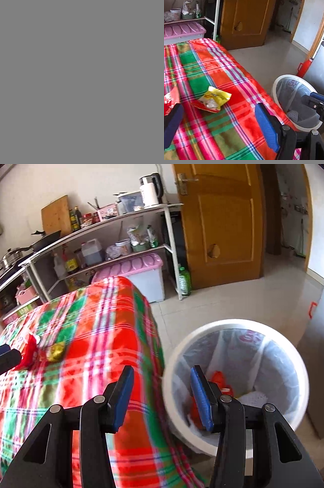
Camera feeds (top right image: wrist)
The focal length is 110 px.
Question: distance from the yellow snack packet @ (215, 97) to the plaid tablecloth @ (220, 149)?
[1] 6.0 in
[2] 3.7 in
[3] 2.3 in
[4] 9.8 in
Answer: [2]

Question: depth check: the yellow snack packet @ (215, 97) vs the pink-lidded storage box @ (178, 33), which is farther
[1] the pink-lidded storage box
[2] the yellow snack packet
Answer: [1]

Question: How far are the red wrapper @ (167, 100) and the pink-lidded storage box @ (178, 33) from each other?
[1] 50.0 in
[2] 35.0 in
[3] 17.1 in
[4] 24.4 in
Answer: [2]

Question: Checking: how far is the red wrapper @ (167, 100) from my camera right now?
[1] 3.5 in
[2] 6.8 in
Answer: [2]

Question: How far does the wooden door @ (249, 0) sit from the spot at pixel (303, 25)?
[1] 63.5 in
[2] 199.4 in
[3] 112.6 in
[4] 35.9 in
Answer: [1]

Question: Taking depth into account, what's the distance between the spot at pixel (201, 90) and the spot at pixel (185, 140)?
[1] 8.7 in
[2] 4.5 in
Answer: [2]

